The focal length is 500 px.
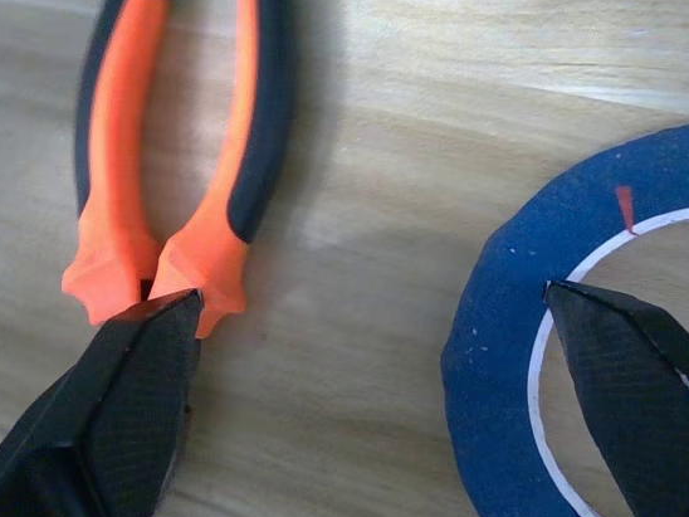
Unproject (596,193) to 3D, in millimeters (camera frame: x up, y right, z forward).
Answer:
(14, 55, 109)

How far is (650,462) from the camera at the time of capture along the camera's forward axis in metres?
0.07

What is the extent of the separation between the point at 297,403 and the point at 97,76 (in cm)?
9.5

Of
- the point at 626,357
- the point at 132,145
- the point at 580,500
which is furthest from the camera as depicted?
the point at 132,145

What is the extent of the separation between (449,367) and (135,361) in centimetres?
6.7

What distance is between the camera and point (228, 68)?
130 millimetres

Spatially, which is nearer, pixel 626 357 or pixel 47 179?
pixel 626 357

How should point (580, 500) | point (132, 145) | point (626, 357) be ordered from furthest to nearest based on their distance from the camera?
point (132, 145)
point (580, 500)
point (626, 357)

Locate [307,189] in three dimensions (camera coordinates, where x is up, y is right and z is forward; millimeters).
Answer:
(17, -9, 123)

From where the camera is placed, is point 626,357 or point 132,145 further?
point 132,145

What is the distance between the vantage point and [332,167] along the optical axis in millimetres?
123

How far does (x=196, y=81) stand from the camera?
5.12 inches

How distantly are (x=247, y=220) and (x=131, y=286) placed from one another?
1.20 inches

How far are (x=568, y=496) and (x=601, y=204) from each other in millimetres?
62

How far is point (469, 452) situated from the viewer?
10.6 centimetres

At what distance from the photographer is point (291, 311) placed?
0.397 feet

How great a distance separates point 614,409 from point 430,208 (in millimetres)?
58

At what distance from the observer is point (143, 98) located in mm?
130

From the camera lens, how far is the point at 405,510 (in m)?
0.12

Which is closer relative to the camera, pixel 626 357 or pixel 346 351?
pixel 626 357

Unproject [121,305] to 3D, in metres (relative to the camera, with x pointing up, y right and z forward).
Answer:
(-0.011, -0.051, 0.112)

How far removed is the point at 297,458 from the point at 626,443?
7.2cm

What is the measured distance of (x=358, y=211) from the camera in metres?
0.12
